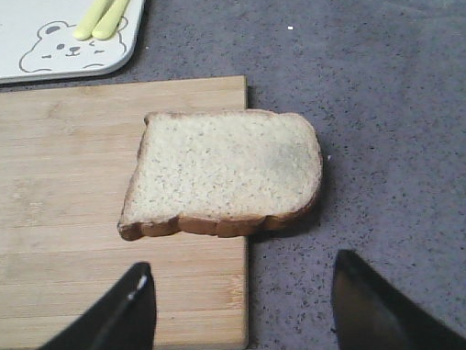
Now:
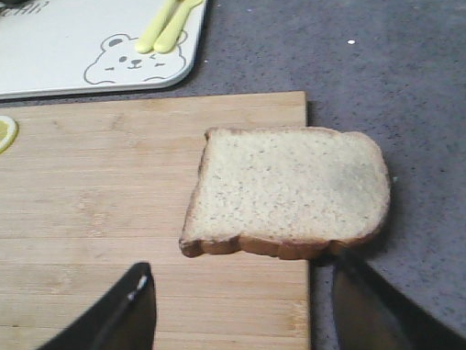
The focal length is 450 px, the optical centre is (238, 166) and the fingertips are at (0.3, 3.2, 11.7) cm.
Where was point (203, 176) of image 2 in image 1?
[142, 161]
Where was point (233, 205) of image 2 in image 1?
[172, 187]
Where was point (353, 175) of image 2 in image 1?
[288, 153]
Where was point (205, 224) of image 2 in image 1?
[143, 207]
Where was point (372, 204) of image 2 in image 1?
[306, 180]
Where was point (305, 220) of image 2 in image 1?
[242, 198]
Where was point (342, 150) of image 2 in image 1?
[278, 130]
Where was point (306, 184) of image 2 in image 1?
[244, 164]
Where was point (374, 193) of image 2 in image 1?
[308, 170]
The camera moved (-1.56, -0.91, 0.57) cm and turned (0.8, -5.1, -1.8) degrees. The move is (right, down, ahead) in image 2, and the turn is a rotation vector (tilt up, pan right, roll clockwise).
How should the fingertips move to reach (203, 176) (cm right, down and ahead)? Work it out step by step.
In image 1: (142, 161)
Lens distortion: small
Corrected for the turn = (142, 161) rotated by (-0.8, 5.1, 1.8) degrees = (183, 165)
Shift in x = 183 − 203 = -20 px
Pixels from centre = 183 − 238 = -55 px
Depth = (focal length × move right − pixels from centre × move ahead) / shift = (450 × (-1.56) − (-55) × 0.57) / (-20) = (-702 − (-31.35)) / (-20) = -670.65 / (-20) = 33.5 cm
Right of the camera = (x − centre x) × depth / focal length = (203 − 238) × 33.5 / 450 = -2.6 cm
Down from the camera = (y − centre y) × depth / focal length = (176 − 166) × 33.5 / 450 = 0.7 cm
Offset = (right, down, depth) − fingertips = (-2.6, 0.7, 33.5) − (0.3, 3.2, 11.7) = (-2.9, -2.5, 21.8) cm
If I closed now, would that point be between the fingertips? no
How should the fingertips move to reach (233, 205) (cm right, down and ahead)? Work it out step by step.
In image 1: (172, 187)
Lens distortion: small
Corrected for the turn = (172, 187) rotated by (-0.8, 5.1, 1.8) degrees = (212, 192)
Shift in x = 212 − 233 = -21 px
Pixels from centre = 212 − 238 = -26 px
Depth = (focal length × move right − pixels from centre × move ahead) / shift = (450 × (-1.56) − (-26) × 0.57) / (-21) = (-702 − (-14.82)) / (-21) = -687.18 / (-21) = 32.7 cm
Right of the camera = (x − centre x) × depth / focal length = (233 − 238) × 32.7 / 450 = -0.4 cm
Down from the camera = (y − centre y) × depth / focal length = (205 − 166) × 32.7 / 450 = 2.8 cm
Offset = (right, down, depth) − fingertips = (-0.4, 2.8, 32.7) − (0.3, 3.2, 11.7) = (-0.7, -0.4, 21.0) cm
If I closed now, would that point be between the fingertips? no
